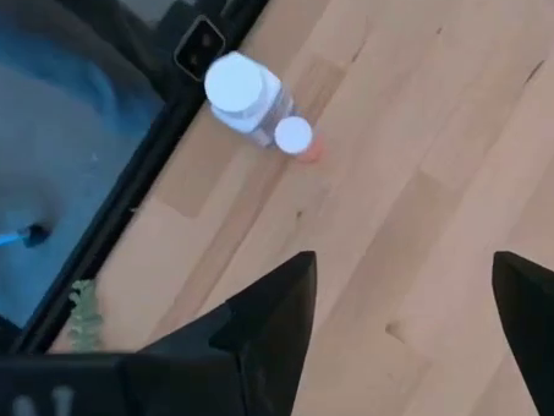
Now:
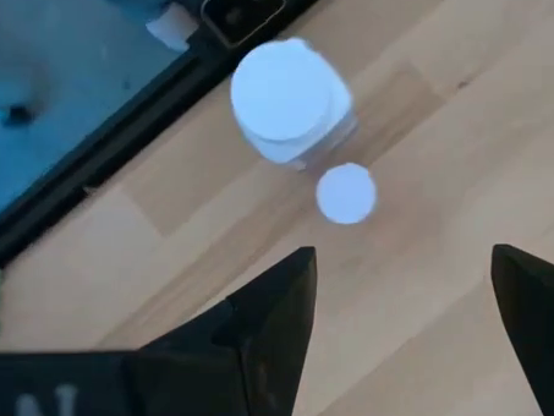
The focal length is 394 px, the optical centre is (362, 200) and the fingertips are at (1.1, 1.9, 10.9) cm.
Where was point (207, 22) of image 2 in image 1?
[181, 67]
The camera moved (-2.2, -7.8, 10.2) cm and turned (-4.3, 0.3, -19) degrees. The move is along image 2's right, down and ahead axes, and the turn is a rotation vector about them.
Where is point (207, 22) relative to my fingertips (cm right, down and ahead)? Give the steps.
Same point in image 1: (181, 67)
Lens distortion: small
Without the rotation = (181, 67) rotated by (4.3, -0.3, 19) degrees = (232, -21)
Parallax in y = -21 - 22 = -43 px
Pixels from centre = -21 - 200 = -221 px
Depth = (focal length × move down - pixels from centre × move ahead) / parallax = (394 × (-7.8) - (-221) × 10.2) / (-43) = (-3073.2 - (-2254.2)) / (-43) = -819 / (-43) = 19.0 cm
Right of the camera = (x - centre x) × depth / focal length = (207 - 362) × 19.0 / 394 = -7.5 cm
Down from the camera = (y - centre y) × depth / focal length = (22 - 200) × 19.0 / 394 = -8.6 cm
From the fingertips = (right, down, depth) - fingertips = (-7.5, -8.6, 19.0) - (1.1, 1.9, 10.9) = (-8.6, -10.5, 8.1) cm
Between the fingers? no
